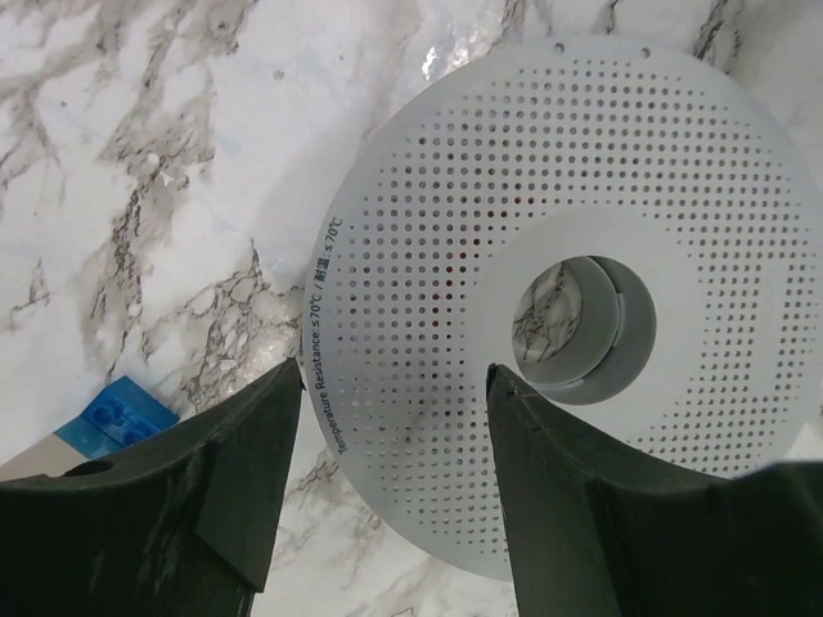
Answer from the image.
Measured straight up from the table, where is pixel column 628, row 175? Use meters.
0.067 m

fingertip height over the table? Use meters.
0.090 m

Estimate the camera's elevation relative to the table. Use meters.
0.234 m

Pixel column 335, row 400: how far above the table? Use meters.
0.067 m

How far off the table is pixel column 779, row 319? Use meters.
0.067 m

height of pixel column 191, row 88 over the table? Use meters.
0.000 m

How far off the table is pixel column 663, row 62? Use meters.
0.066 m

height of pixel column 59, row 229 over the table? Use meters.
0.000 m

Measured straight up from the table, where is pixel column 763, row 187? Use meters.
0.066 m

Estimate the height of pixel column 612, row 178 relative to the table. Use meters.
0.066 m

